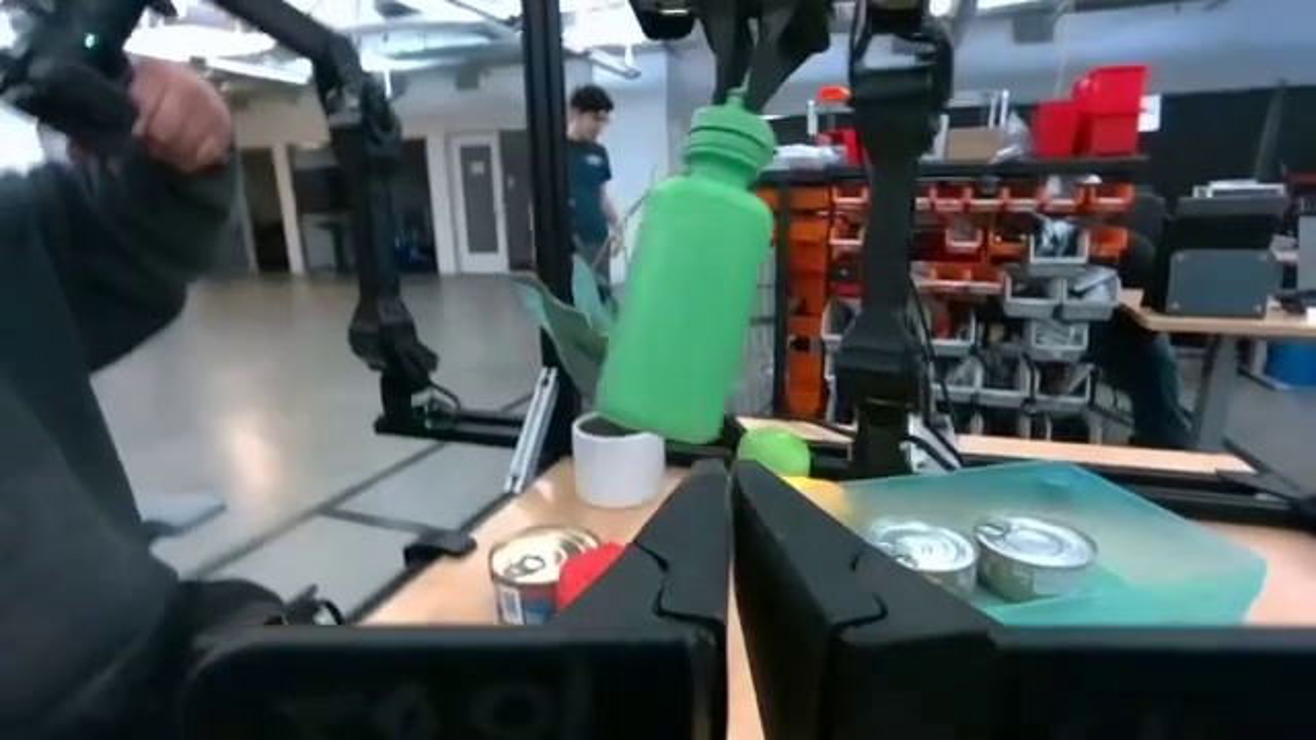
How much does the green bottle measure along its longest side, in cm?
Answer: 19.2 centimetres.
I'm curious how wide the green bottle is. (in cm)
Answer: 7.0 centimetres.
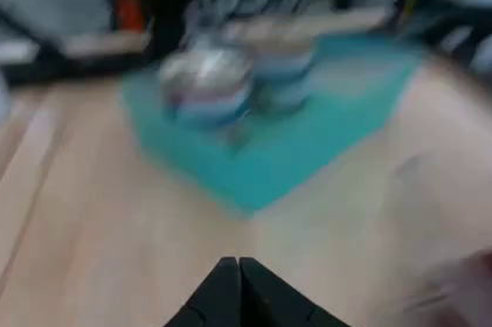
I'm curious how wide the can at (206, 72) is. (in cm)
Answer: 8.7 centimetres.
